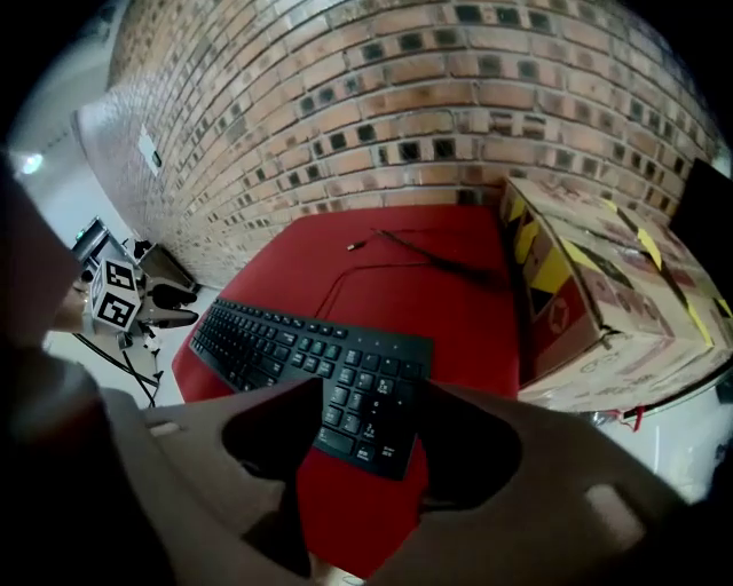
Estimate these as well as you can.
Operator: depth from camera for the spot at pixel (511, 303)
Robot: Approx. 0.177 metres
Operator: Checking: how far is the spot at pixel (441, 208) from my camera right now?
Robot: Approx. 0.370 metres
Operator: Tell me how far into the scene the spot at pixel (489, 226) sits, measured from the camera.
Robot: Approx. 0.286 metres
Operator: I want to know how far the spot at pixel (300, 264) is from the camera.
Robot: Approx. 0.345 metres
